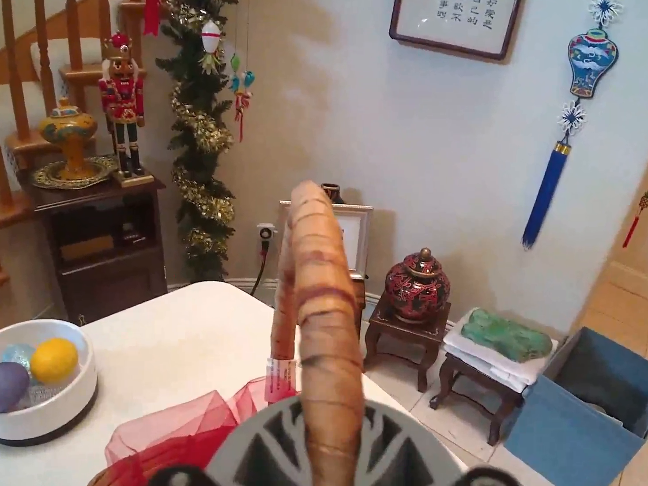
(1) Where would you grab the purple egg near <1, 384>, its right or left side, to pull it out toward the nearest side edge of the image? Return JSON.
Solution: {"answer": "left"}
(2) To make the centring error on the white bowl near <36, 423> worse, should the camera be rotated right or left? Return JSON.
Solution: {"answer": "right"}
